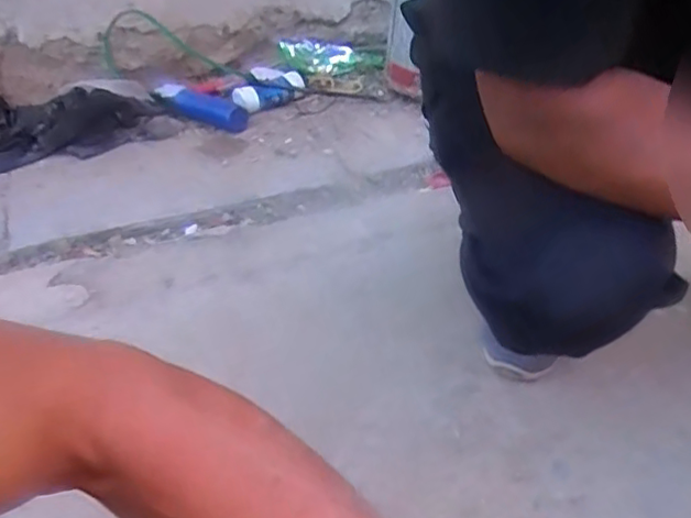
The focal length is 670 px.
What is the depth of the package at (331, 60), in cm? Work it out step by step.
Edges: (281, 57), (384, 57)
Real size ≈ 25.7 cm
Size in the image = 384 - 281 = 103 px
Depth = focal length * real size / size in the image = 670 * 25.7 / 103 = 167.2 cm
